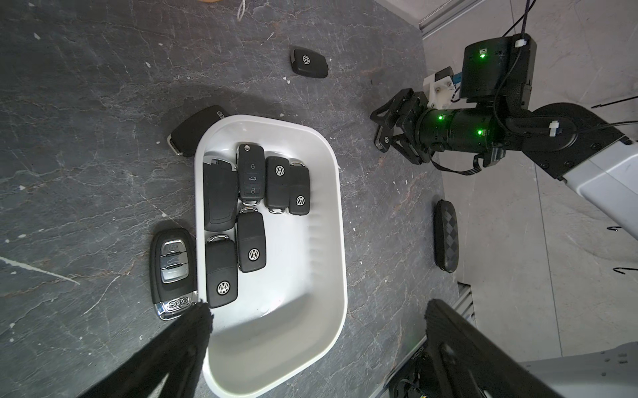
Input: Relative to the fingertips, is the black car key at pixel <385, 140> or the white storage box at pixel <340, 241> nearer?
1) the white storage box 2) the black car key
Output: 1)
